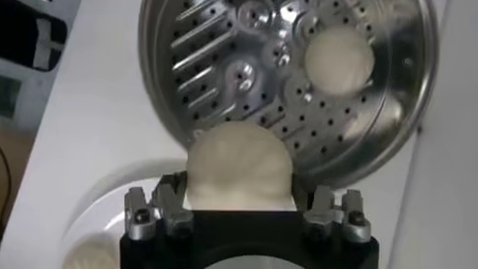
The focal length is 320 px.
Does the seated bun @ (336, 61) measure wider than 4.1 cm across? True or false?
true
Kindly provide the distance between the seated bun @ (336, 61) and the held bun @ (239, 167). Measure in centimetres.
19.4 cm
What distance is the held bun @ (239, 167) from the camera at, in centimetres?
21.7 cm
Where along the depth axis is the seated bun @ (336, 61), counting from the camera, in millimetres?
350 mm
